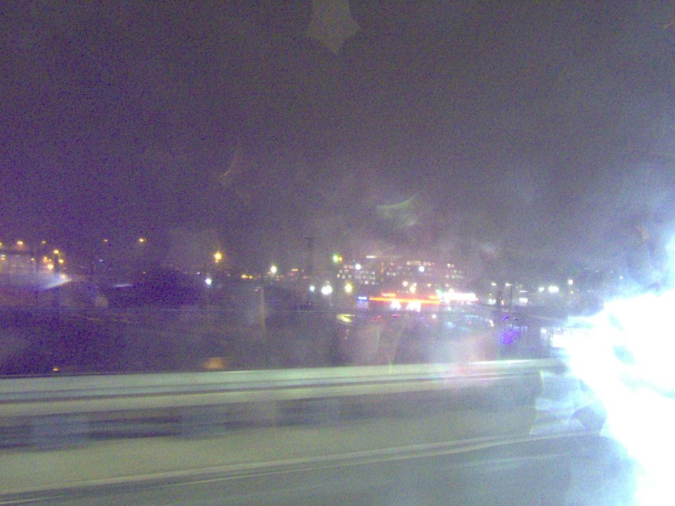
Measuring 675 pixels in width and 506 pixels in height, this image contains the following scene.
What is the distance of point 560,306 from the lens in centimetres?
1334

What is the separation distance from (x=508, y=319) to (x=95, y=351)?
24.3 feet

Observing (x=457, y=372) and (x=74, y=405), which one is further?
(x=457, y=372)

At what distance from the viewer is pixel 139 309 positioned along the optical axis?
29.2 ft

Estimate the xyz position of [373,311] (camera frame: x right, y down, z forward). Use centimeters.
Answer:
(57, 91, 1088)

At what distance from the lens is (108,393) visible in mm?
5805

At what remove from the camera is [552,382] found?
916cm

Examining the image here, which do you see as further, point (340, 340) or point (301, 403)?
point (340, 340)

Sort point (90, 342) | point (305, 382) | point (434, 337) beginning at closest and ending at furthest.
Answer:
point (305, 382)
point (90, 342)
point (434, 337)

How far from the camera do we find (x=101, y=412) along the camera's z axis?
684 cm

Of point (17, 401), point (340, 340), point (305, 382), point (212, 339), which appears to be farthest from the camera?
point (340, 340)

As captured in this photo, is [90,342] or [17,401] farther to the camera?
[90,342]

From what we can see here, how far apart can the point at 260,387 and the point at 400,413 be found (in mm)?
1900

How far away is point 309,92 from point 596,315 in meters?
13.8

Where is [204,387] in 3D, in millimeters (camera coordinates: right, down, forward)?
(-1235, 1195, 6225)

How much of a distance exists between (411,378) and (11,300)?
4924mm

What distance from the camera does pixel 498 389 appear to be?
29.4 ft

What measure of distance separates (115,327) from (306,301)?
2.86 metres

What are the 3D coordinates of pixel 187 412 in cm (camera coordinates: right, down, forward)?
(-145, 148, 645)

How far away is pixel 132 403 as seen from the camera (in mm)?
5869

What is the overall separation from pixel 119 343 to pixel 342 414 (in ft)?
10.7

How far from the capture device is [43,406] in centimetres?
556

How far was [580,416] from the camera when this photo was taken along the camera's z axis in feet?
27.2
